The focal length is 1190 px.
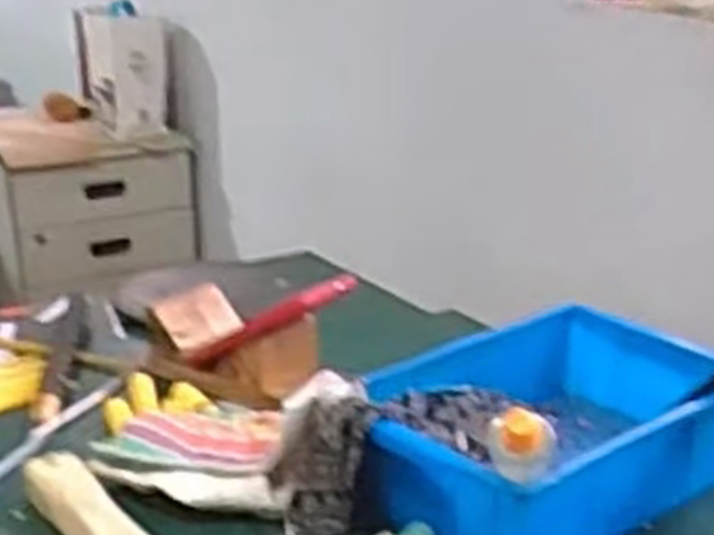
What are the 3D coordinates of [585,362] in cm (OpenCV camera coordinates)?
(19.9, 8.3, 103.1)

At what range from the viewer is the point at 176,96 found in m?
2.893

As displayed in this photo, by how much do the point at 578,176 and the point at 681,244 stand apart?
0.204 meters

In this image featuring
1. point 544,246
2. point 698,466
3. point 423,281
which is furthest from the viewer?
point 423,281

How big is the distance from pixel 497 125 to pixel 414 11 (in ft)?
1.096

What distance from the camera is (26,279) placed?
278.0 cm

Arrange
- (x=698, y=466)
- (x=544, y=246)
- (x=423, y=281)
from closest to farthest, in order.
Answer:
(x=698, y=466), (x=544, y=246), (x=423, y=281)

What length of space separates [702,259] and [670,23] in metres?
0.294

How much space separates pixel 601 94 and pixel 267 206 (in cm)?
107.8

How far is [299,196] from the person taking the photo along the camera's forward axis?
96.15 inches

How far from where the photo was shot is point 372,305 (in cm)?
126.1

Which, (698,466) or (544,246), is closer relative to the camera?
(698,466)

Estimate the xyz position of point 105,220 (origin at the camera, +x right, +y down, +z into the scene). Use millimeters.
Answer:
(-586, -106, 2835)

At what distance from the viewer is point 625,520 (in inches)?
32.81

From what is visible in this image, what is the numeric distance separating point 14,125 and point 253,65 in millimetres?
564

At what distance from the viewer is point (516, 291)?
5.465 ft

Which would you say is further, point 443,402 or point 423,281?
point 423,281

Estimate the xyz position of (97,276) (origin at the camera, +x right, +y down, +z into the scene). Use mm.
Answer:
(-606, 25, 2832)

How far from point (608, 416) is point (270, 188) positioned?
159.1 cm

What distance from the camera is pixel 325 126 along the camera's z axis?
2.330m

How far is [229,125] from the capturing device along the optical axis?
2.686 metres

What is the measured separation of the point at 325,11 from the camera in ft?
7.526
